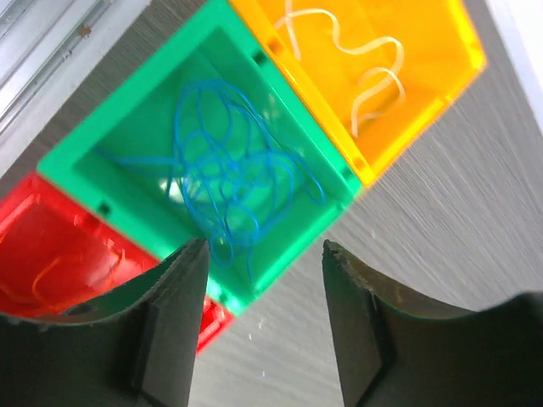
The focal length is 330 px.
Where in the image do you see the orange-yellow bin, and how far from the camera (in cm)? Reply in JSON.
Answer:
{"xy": [457, 38], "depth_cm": 24.2}

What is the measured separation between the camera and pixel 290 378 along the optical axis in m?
0.37

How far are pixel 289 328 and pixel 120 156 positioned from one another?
23.4 centimetres

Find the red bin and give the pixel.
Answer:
(33, 211)

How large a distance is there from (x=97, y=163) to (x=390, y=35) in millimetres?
244

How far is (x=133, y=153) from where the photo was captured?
23.1 centimetres

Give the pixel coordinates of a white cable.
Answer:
(361, 49)

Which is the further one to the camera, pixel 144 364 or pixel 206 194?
pixel 206 194

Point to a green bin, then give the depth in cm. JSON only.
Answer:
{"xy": [279, 92], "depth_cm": 18.0}

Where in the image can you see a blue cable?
(230,170)

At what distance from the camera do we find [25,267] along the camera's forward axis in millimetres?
231

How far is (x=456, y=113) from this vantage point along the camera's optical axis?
33.0cm

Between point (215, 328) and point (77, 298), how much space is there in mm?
108

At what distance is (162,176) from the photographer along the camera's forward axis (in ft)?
0.80

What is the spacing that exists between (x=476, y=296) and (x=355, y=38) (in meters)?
0.38

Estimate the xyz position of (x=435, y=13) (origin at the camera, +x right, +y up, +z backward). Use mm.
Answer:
(118, 140, -239)

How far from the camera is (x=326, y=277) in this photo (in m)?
0.14

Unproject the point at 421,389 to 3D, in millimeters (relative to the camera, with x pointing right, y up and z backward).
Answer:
(28, -34, -61)

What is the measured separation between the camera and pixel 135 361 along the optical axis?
0.226 ft

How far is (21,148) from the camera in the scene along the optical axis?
21.4 cm

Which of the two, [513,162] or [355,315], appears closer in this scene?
[355,315]

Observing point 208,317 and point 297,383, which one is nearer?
point 208,317

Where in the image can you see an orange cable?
[68, 275]
